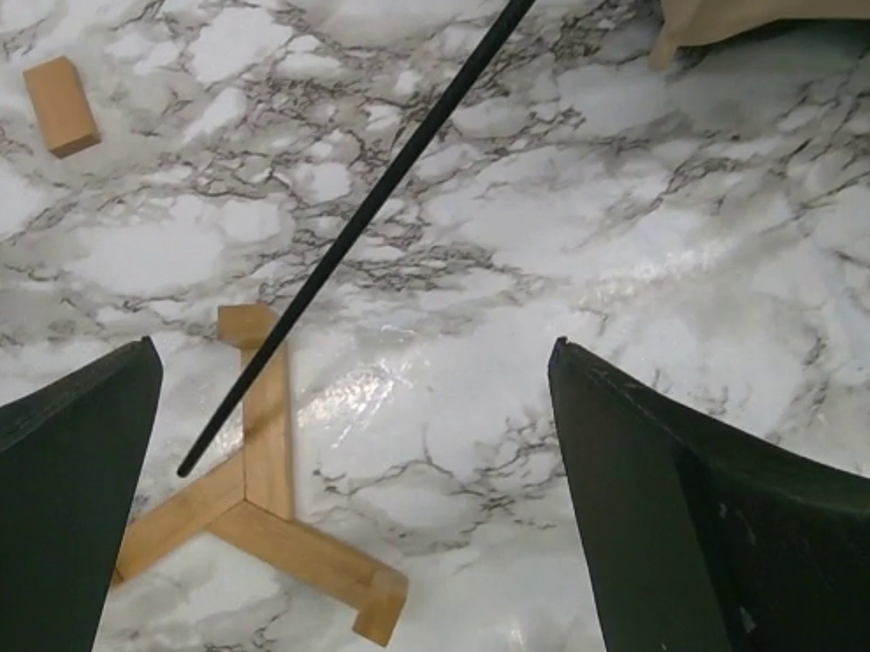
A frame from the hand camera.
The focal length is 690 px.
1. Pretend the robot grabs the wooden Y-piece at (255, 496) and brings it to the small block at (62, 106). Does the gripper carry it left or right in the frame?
left
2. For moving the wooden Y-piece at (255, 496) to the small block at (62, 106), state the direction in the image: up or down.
up
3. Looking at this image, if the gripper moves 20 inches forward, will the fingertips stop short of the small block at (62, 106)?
no
